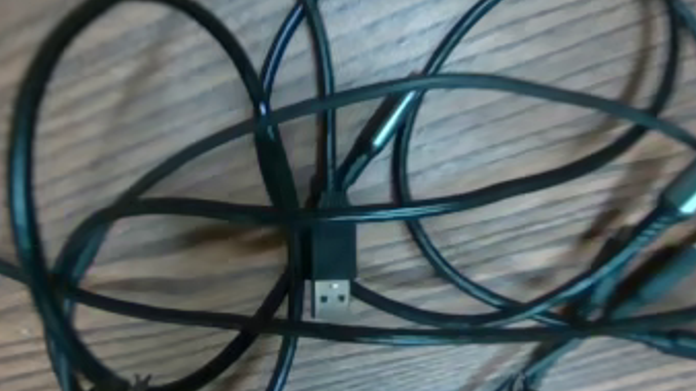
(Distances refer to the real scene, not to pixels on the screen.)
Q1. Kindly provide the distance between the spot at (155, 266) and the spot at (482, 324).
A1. 115 millimeters

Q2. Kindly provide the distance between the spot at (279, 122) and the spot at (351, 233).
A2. 45 millimeters

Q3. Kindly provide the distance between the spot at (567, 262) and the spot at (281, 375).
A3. 107 millimeters

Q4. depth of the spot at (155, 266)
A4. 230 millimeters

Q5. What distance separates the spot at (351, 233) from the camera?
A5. 215 millimeters

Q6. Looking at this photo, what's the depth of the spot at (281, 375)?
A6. 232 millimeters

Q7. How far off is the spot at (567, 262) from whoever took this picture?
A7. 236 millimeters

